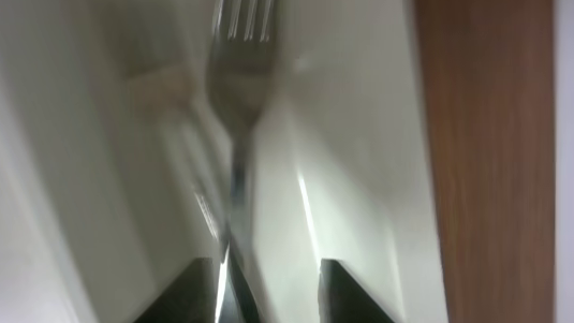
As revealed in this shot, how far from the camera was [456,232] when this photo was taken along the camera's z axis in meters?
0.215

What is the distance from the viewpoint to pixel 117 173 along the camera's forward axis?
13.0 cm

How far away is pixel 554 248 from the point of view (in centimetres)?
25.8

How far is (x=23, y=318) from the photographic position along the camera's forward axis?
5.02 inches

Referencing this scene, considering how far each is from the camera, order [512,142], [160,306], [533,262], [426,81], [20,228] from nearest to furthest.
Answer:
1. [160,306]
2. [20,228]
3. [426,81]
4. [512,142]
5. [533,262]

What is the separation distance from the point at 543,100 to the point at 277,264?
0.198 m

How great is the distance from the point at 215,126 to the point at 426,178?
12.2 centimetres

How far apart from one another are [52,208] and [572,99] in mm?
287

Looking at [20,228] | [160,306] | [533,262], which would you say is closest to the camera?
[160,306]

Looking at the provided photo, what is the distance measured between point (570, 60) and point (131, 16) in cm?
24.9

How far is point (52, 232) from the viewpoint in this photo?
0.126m

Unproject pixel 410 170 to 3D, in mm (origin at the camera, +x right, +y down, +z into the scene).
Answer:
(65, 4, 191)

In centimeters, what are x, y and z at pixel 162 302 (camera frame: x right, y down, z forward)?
(-2.5, 2.8, 6.8)

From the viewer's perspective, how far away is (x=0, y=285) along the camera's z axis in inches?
4.82

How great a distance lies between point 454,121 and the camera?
0.201 metres

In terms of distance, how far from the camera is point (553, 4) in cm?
21.9

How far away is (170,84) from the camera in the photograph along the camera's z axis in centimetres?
13.2

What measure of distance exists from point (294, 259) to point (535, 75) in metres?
0.188

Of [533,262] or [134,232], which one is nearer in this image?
[134,232]

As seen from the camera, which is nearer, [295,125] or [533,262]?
[295,125]

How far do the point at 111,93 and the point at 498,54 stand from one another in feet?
0.684

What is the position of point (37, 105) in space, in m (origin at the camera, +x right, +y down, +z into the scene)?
(-0.088, -0.020, 0.116)
